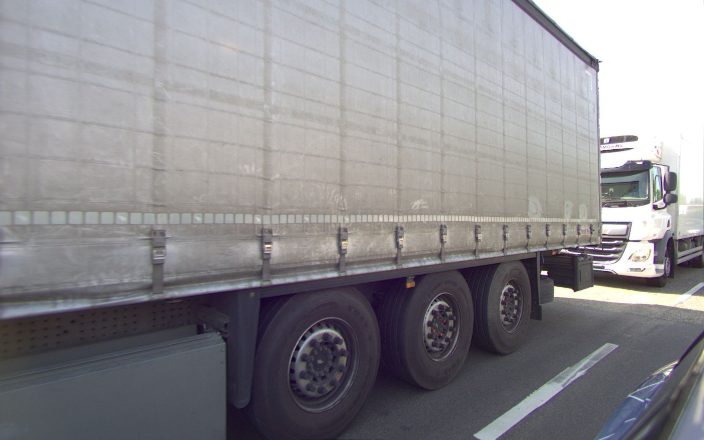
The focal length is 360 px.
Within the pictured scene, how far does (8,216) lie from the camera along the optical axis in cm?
130

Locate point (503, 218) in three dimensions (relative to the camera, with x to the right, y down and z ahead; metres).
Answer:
(1.62, 0.03, 3.79)

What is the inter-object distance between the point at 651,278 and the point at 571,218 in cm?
537

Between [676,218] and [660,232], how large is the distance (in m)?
1.60

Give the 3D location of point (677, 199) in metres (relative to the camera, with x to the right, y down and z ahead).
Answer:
(8.11, -0.38, 8.95)

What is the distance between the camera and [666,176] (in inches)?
335

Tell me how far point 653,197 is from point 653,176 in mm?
417

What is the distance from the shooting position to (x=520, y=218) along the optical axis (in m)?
4.04

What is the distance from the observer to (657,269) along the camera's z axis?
25.8ft

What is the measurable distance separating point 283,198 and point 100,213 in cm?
90

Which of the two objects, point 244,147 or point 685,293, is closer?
point 244,147

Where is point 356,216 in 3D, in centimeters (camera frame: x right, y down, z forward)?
(6, 1, 242)

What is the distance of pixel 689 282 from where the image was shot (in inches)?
350

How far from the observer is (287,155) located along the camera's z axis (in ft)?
7.19

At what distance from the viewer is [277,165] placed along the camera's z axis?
211cm

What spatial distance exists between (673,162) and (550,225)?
23.9 ft

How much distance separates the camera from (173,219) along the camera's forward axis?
169 cm

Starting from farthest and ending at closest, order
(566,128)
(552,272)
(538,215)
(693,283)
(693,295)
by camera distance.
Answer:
(693,283), (693,295), (552,272), (566,128), (538,215)

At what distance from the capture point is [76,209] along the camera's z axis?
145cm

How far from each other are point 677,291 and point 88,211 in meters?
10.4

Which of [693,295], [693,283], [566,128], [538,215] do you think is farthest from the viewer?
[693,283]

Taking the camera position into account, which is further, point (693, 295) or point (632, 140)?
point (632, 140)

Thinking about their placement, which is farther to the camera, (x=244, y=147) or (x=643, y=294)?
(x=643, y=294)
